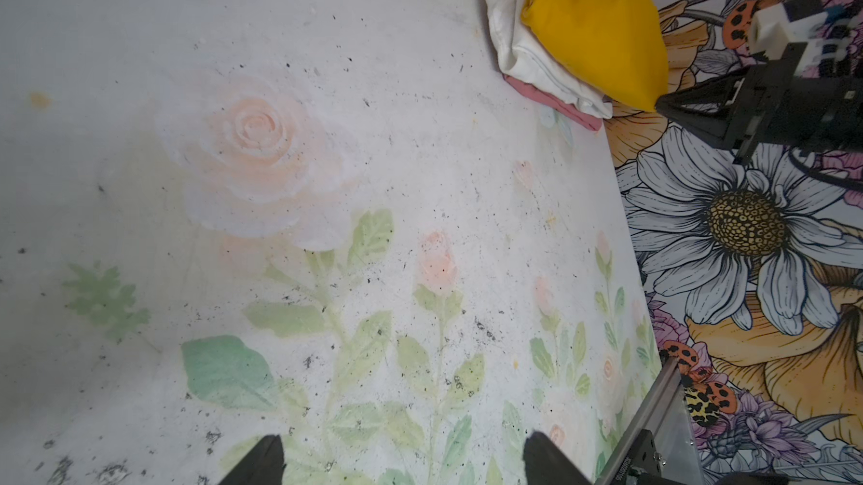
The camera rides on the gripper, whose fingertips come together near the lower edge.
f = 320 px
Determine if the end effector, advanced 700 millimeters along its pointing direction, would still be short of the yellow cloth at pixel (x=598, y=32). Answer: No
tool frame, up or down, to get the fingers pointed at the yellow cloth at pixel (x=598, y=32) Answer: Up
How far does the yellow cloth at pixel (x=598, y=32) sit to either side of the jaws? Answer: 21.3 centimeters right
